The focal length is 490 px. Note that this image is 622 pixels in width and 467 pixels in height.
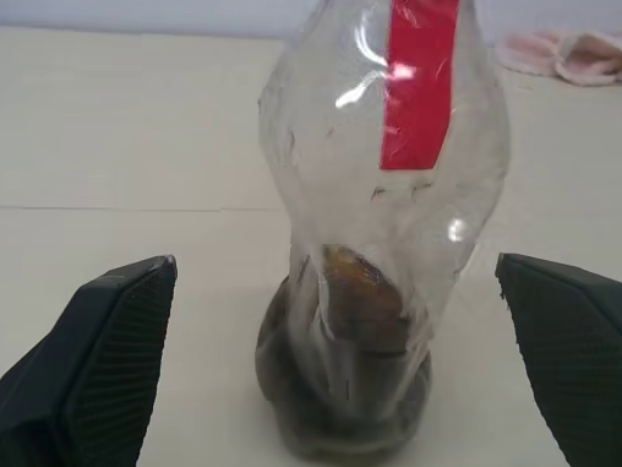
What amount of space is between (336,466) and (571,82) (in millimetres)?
496

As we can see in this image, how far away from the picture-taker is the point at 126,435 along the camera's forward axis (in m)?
0.07

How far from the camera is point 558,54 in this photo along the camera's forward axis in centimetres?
49.7

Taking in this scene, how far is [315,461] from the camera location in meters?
0.14

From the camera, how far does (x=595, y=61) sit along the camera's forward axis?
0.50 meters

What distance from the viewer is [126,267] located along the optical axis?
92mm

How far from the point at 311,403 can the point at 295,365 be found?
11 mm

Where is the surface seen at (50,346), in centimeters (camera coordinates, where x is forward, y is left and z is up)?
(6.4, 3.5, -1.5)

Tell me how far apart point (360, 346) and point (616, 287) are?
0.189 ft

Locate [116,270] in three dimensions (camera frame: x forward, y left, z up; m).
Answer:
(0.091, 0.037, -0.007)

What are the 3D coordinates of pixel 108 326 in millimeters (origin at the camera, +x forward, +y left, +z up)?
(68, 29, -13)

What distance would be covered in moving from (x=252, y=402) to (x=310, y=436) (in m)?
0.03

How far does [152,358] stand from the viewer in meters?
0.09

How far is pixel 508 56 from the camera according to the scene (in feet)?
1.75

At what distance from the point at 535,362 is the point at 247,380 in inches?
3.74

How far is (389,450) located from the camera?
14.7cm

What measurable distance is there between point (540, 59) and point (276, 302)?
0.49 meters

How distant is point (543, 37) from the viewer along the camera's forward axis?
0.53 m
